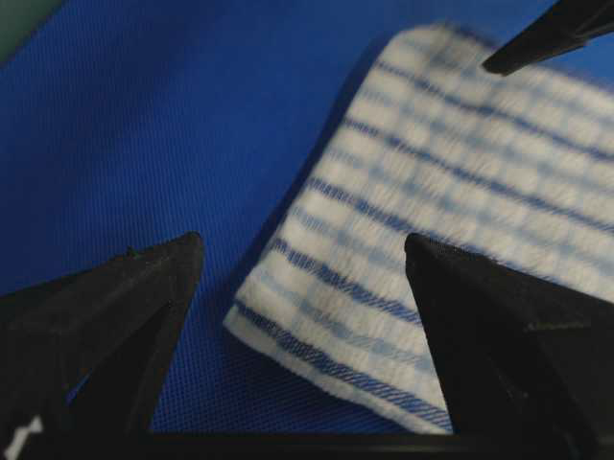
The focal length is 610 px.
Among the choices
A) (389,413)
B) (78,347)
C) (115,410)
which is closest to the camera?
(78,347)

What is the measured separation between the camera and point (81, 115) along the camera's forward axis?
8.62 inches

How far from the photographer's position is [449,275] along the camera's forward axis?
128 millimetres

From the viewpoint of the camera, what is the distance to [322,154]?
0.20 metres

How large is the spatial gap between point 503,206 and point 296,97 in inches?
3.15

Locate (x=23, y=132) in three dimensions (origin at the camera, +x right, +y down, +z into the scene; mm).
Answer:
(-98, -34, 218)

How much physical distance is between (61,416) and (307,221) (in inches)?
4.64

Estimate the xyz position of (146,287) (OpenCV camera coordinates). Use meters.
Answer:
(-0.030, 0.012, 0.122)

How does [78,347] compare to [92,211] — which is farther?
[92,211]

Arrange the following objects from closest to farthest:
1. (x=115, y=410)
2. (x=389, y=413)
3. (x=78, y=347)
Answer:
(x=78, y=347) < (x=115, y=410) < (x=389, y=413)

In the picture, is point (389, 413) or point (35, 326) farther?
point (389, 413)

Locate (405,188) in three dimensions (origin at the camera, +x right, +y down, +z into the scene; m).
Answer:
(0.036, -0.013, 0.201)

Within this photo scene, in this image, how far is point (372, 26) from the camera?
8.92 inches

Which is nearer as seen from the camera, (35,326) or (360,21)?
(35,326)

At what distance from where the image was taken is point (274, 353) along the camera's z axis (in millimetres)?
185

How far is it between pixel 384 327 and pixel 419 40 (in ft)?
0.34

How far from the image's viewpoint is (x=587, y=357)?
89mm

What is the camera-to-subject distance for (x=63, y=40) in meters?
0.23

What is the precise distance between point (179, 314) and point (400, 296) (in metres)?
0.07

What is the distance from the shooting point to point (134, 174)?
0.686ft

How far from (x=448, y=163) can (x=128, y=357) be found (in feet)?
0.40

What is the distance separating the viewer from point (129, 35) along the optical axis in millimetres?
232

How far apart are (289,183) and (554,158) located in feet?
0.29
